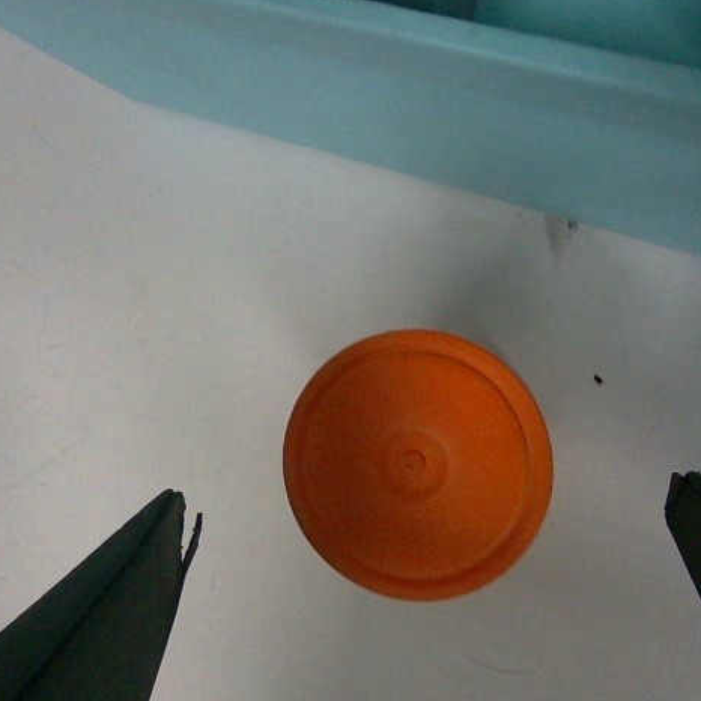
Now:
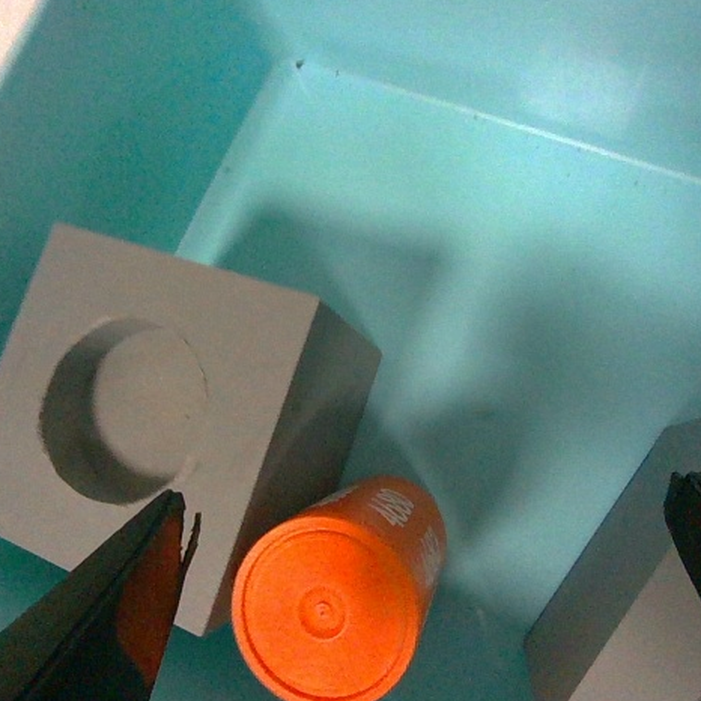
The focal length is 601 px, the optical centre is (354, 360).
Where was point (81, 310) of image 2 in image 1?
out of view
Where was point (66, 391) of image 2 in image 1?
out of view
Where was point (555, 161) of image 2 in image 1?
out of view
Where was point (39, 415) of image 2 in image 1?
out of view
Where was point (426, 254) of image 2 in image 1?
out of view
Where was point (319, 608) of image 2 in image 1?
moved
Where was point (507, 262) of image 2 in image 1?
out of view
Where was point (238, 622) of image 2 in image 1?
moved
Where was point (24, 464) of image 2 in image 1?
out of view
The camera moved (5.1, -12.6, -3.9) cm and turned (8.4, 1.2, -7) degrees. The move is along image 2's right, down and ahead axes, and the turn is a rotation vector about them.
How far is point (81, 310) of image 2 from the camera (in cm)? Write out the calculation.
In image 1: out of view, so can't triangulate
Estimated depth ≈ 17.7 cm
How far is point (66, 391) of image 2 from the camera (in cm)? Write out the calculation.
In image 1: out of view, so can't triangulate
Estimated depth ≈ 17.9 cm
